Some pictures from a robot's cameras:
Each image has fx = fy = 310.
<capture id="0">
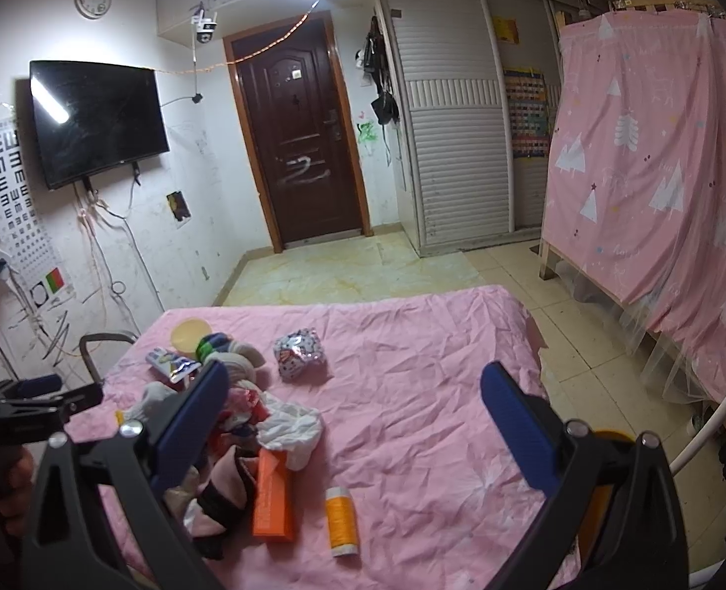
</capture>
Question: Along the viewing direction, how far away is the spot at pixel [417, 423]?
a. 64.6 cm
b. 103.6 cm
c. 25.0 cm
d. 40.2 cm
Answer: c.

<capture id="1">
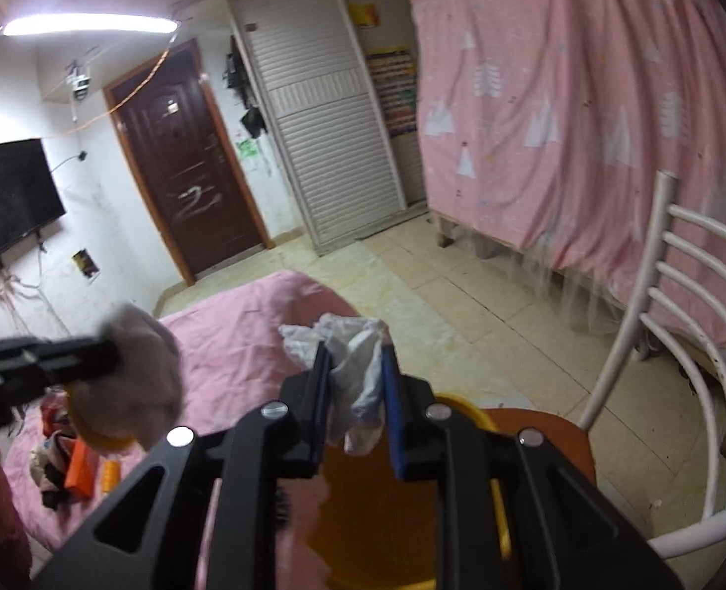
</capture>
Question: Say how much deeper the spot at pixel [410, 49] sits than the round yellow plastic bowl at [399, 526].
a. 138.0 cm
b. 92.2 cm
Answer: a.

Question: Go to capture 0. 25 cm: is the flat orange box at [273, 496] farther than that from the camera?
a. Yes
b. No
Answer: b.

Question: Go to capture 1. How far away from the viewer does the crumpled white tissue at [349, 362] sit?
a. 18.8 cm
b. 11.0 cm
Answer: b.

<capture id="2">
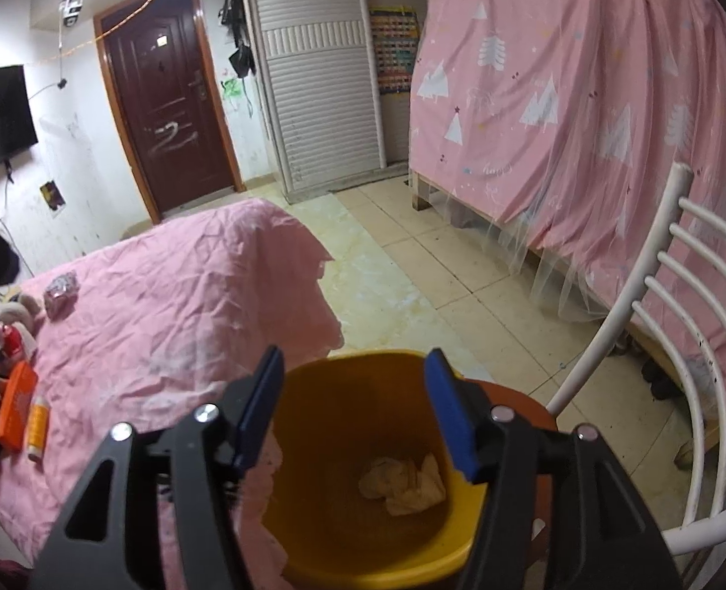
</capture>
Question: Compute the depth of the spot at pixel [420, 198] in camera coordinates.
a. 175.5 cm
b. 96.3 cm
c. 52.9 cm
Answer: a.

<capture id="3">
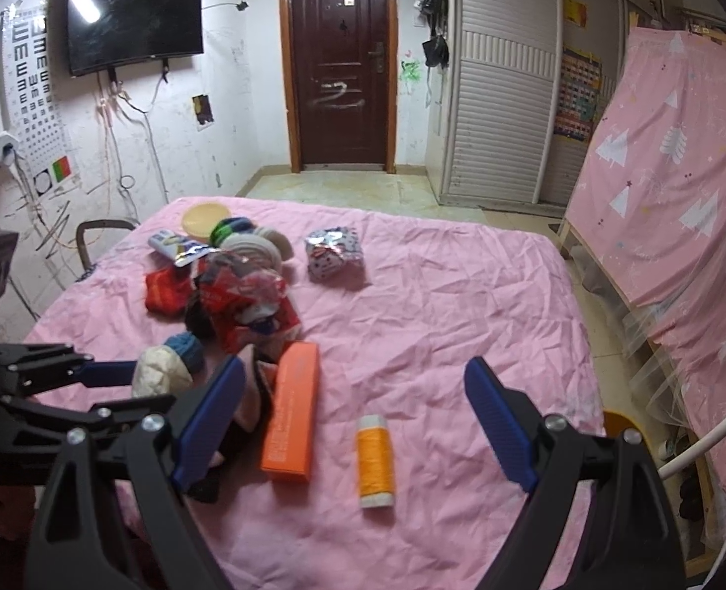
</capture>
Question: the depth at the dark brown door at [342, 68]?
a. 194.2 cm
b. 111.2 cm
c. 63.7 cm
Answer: a.

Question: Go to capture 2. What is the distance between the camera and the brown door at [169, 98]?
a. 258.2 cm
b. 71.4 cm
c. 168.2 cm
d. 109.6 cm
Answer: c.

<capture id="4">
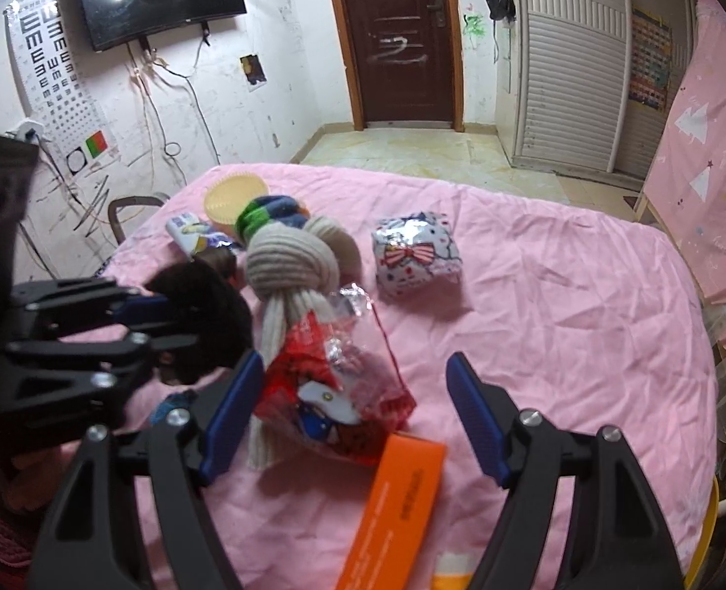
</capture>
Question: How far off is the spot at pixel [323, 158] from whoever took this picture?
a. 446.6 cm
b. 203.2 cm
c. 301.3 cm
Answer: b.

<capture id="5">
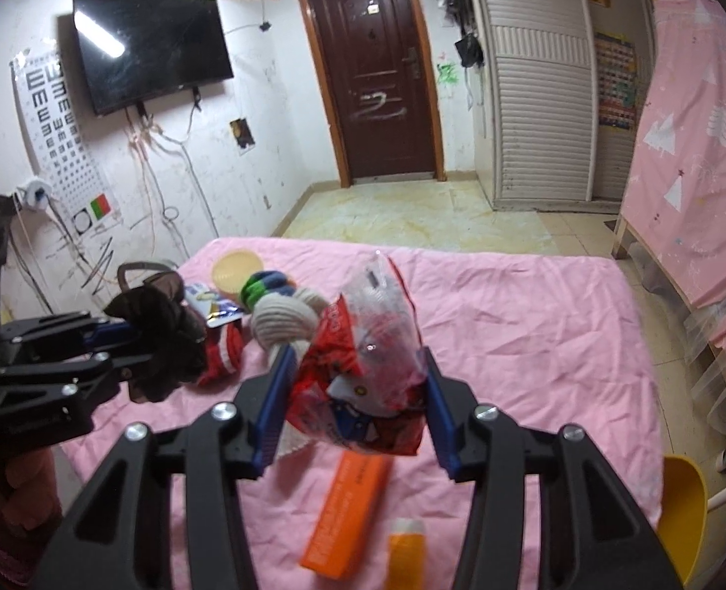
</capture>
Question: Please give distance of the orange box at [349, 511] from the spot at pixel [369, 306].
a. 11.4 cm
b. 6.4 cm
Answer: a.

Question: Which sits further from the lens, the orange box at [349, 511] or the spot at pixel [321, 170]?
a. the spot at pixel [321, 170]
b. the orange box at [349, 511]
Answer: a.

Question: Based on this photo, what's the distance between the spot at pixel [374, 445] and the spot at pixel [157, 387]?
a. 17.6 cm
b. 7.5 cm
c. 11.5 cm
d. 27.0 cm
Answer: c.

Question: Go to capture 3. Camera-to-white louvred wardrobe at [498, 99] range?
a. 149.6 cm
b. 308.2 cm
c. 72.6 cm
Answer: a.

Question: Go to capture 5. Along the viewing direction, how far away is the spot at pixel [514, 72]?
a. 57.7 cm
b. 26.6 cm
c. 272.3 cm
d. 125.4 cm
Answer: d.

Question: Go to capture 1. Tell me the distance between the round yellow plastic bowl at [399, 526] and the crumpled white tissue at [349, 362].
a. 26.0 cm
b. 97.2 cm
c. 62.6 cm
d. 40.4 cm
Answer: d.

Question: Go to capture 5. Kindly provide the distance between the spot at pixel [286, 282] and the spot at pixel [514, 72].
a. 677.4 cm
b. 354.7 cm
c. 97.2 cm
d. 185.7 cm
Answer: d.

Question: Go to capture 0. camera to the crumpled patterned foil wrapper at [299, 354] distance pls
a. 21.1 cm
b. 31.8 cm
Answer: b.

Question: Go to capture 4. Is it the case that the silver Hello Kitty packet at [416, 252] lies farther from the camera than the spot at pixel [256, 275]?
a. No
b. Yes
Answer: b.

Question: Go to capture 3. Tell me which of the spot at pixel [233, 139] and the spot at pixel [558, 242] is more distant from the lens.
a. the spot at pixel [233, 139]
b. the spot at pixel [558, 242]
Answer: a.

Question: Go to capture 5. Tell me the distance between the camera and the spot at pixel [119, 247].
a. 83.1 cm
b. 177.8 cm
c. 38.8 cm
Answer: a.

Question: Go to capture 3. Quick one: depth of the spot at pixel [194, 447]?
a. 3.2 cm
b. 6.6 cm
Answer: b.

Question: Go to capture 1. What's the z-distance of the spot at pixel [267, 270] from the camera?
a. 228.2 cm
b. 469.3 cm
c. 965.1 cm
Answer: a.

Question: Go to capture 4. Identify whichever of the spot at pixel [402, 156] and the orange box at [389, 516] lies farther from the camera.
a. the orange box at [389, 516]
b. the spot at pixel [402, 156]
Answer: b.

